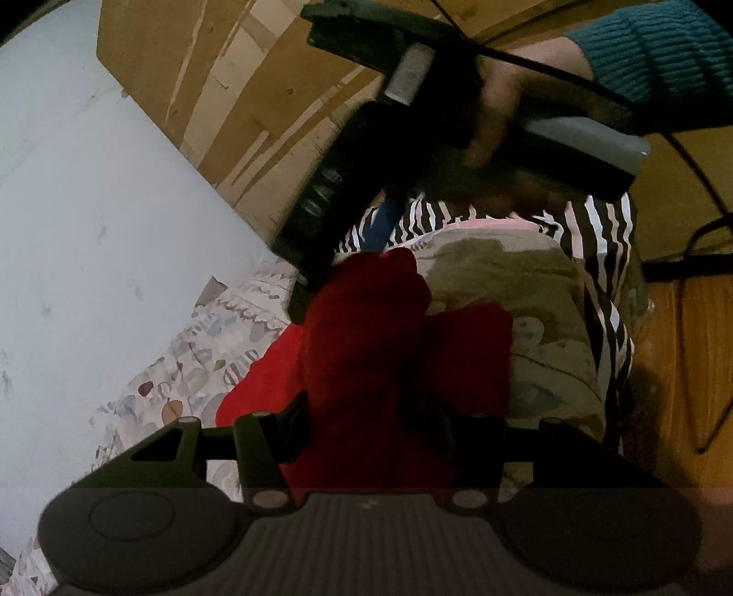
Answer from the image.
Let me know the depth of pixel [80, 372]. 105.5 cm.
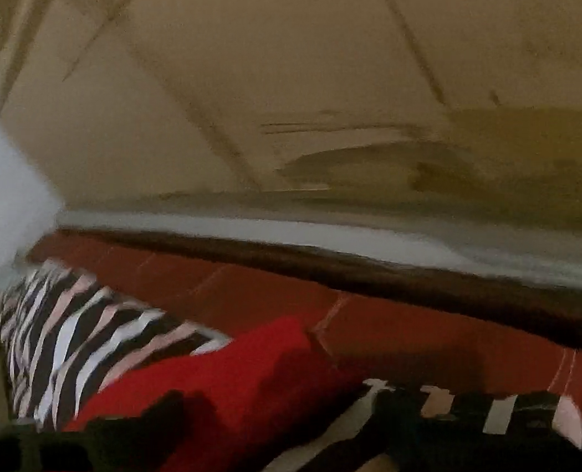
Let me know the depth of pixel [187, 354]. 21.7 cm.
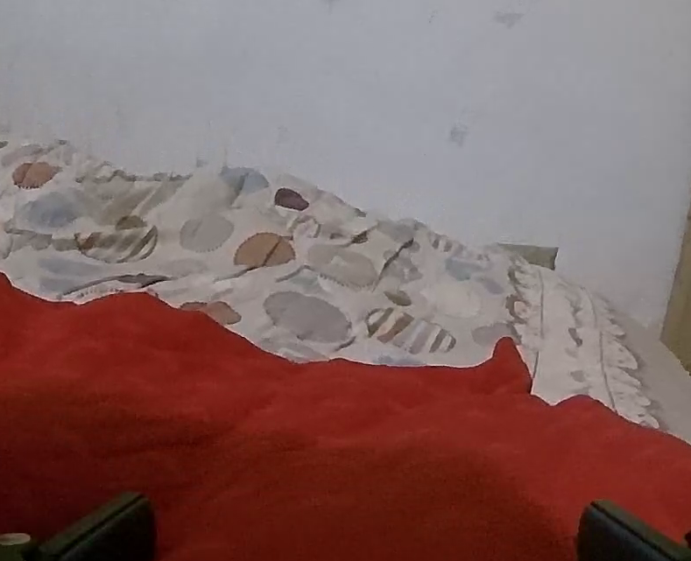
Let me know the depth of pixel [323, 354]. 44.8 cm.
